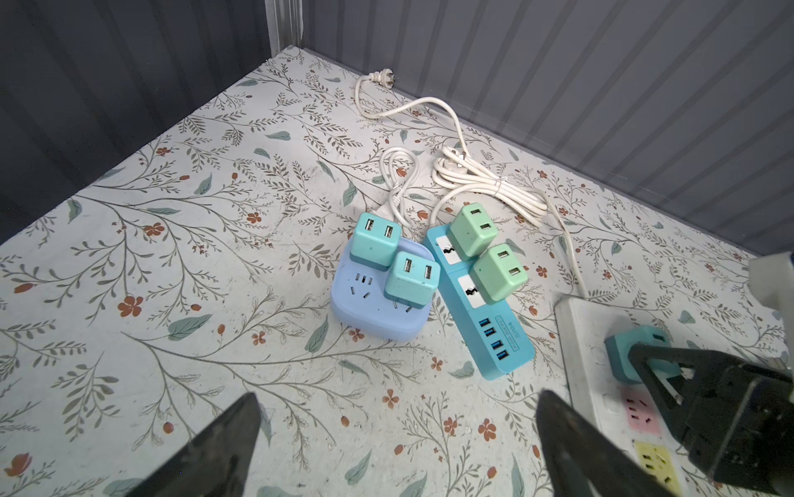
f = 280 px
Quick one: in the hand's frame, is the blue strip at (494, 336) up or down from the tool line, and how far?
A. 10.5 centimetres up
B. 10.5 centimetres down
B

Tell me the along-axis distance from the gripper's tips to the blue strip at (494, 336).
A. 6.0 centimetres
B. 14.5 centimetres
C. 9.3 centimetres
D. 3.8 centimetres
B

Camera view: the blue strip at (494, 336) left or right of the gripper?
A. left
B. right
B

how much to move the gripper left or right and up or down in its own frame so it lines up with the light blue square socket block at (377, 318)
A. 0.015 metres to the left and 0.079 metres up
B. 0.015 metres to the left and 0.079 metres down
B

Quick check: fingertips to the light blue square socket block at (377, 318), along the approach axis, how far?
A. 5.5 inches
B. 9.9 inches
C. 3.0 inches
A

